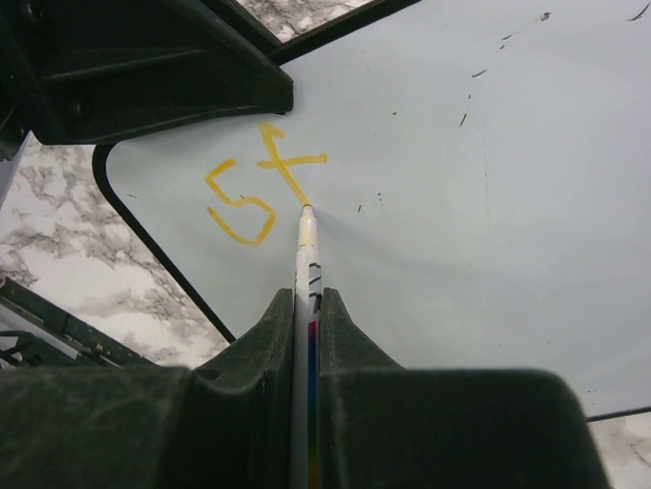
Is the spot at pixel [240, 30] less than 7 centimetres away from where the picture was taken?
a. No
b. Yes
a.
